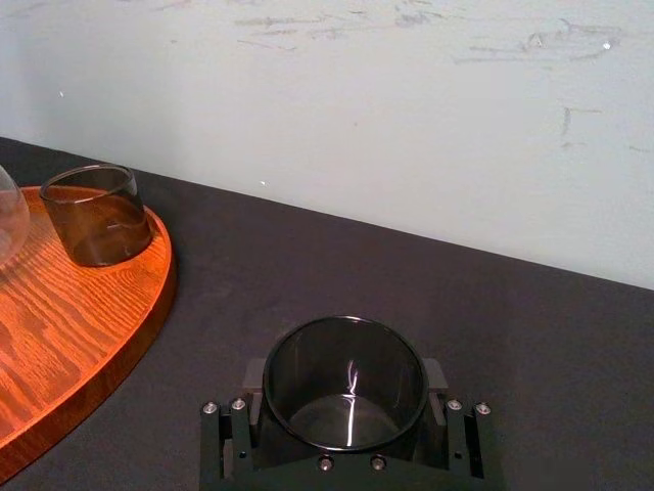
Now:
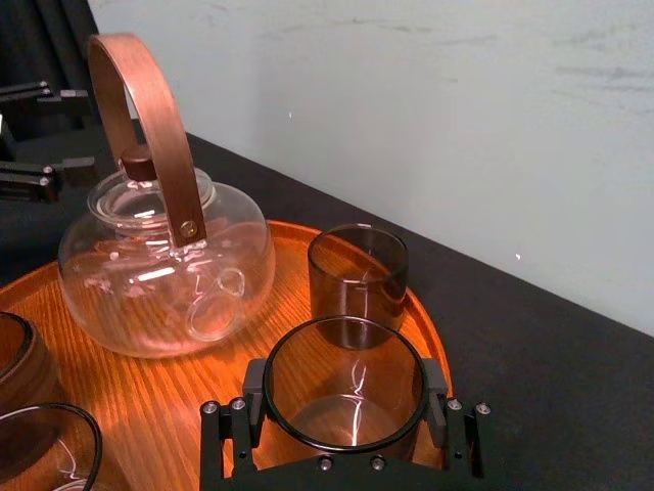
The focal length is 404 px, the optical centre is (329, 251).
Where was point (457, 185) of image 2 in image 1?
[205, 132]
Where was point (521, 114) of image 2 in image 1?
[225, 62]
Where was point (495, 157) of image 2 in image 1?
[221, 101]
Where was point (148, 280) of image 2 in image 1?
out of view
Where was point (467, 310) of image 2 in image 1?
[213, 227]
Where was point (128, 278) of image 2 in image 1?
out of view
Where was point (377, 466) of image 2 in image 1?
on the gripper
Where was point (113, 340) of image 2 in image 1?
out of view
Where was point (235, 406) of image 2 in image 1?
on the gripper
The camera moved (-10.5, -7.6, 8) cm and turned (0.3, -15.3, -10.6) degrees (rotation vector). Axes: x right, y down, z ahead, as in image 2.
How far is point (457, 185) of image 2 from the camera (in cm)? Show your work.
Same point in image 1: (205, 132)
Lens distortion: small
Corrected for the turn = (205, 132) rotated by (-0.3, 15.3, 10.6) degrees = (339, 128)
Shift in x = 339 - 457 = -118 px
Pixels from centre = 339 - 329 = 10 px
Depth = (focal length × move right - pixels from centre × move ahead) / shift = (404 × (-10.5) - 10 × 8) / (-118) = (-4242 - 80) / (-118) = -4322 / (-118) = 36.6 cm
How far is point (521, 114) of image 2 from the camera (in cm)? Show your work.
Same point in image 1: (225, 62)
Lens distortion: small
Corrected for the turn = (225, 62) rotated by (-0.3, 15.3, 10.6) degrees = (370, 63)
Shift in x = 370 - 521 = -151 px
Pixels from centre = 370 - 329 = 41 px
Depth = (focal length × move right - pixels from centre × move ahead) / shift = (404 × (-10.5) - 41 × 8) / (-151) = (-4242 - 328) / (-151) = -4570 / (-151) = 30.3 cm
